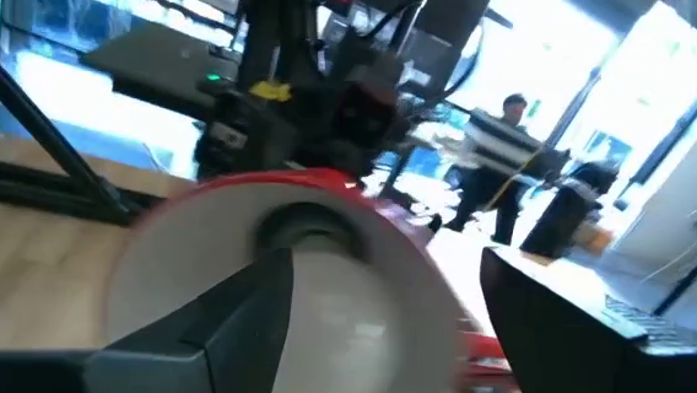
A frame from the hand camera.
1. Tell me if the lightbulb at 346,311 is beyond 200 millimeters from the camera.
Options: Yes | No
No
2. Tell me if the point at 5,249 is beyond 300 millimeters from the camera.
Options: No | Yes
Yes
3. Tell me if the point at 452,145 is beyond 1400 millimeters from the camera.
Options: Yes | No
Yes
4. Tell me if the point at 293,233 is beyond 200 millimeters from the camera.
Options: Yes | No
No
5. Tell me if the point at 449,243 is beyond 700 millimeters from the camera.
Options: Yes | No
Yes
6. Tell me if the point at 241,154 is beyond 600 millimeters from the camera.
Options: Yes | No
No
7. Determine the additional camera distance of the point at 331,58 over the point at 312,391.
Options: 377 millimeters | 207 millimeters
207 millimeters
